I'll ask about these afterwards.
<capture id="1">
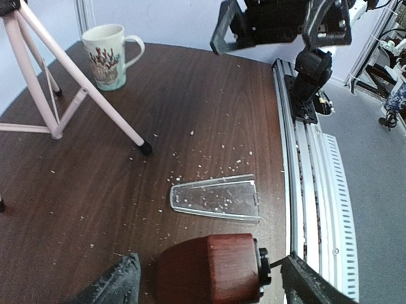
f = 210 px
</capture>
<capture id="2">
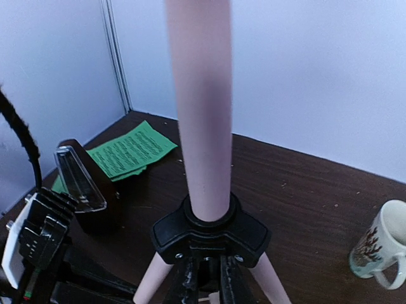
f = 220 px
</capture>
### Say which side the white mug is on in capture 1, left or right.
left

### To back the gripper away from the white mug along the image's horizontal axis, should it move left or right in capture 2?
left

